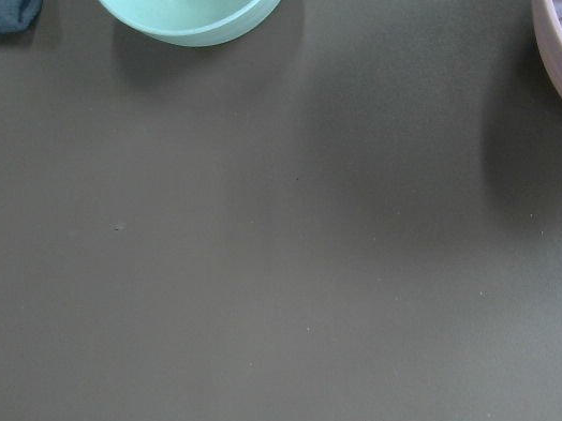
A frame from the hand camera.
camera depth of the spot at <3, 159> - 36.3 cm
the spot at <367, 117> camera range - 31.0 cm
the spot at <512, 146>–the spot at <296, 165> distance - 13.0 cm
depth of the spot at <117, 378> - 32.4 cm
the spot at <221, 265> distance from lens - 31.8 cm
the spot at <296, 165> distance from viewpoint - 31.6 cm
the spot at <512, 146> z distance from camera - 28.8 cm
